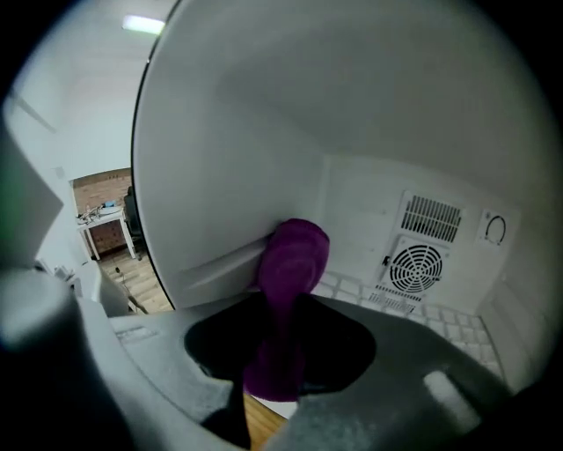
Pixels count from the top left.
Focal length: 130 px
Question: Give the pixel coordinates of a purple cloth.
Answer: (289, 264)

